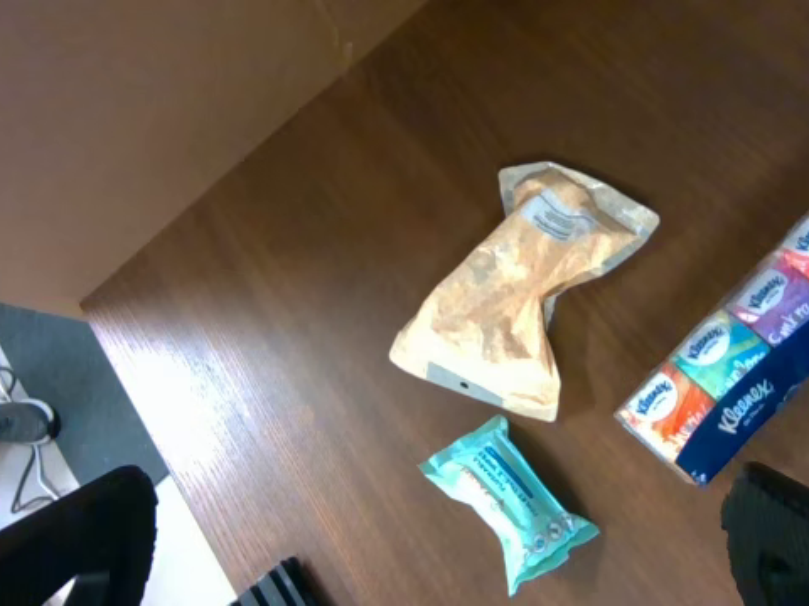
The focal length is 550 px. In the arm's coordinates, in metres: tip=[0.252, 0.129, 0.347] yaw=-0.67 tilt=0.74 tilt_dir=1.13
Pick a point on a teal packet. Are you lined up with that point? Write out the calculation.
Teal packet: pixel (477, 470)
Going straight down, the gripper lands at: (550, 462)
Offset right in the picture ≈ -0.052 m
Offset up in the picture ≈ -0.007 m
Picture right, in the arm's axes = (cos(yaw), sin(yaw)) = (cos(-0.67), sin(-0.67)) = (0.784, -0.621)
Picture up, in the arm's axes = (-sin(yaw), cos(yaw)) = (0.621, 0.784)
Move = offset right × picture right + offset up × picture up = -0.052 × (0.784, -0.621) + (-0.007) × (0.621, 0.784) = (-0.045, 0.027) m
Target = tip + move = (0.252, 0.129) + (-0.045, 0.027) = (0.207, 0.156) m
Length of the move = √((-0.045)² + 0.027²) = 0.052 m
Lined up (within 0.02 m)? 0.052 ≥ 0.02, so no
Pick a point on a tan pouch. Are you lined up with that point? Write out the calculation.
Tan pouch: pixel (469, 345)
Going straight down, the gripper lands at: (550, 462)
Offset right in the picture ≈ -0.061 m
Offset up in the picture ≈ 0.091 m
Picture right, in the arm's axes = (cos(yaw), sin(yaw)) = (cos(-0.67), sin(-0.67)) = (0.784, -0.621)
Picture up, in the arm's axes = (-sin(yaw), cos(yaw)) = (0.621, 0.784)
Move = offset right × picture right + offset up × picture up = -0.061 × (0.784, -0.621) + 0.091 × (0.621, 0.784) = (0.009, 0.109) m
Target = tip + move = (0.252, 0.129) + (0.009, 0.109) = (0.261, 0.238) m
Length of the move = √(0.009² + 0.109²) = 0.109 m
Lined up (within 0.02 m)? 0.109 ≥ 0.02, so no
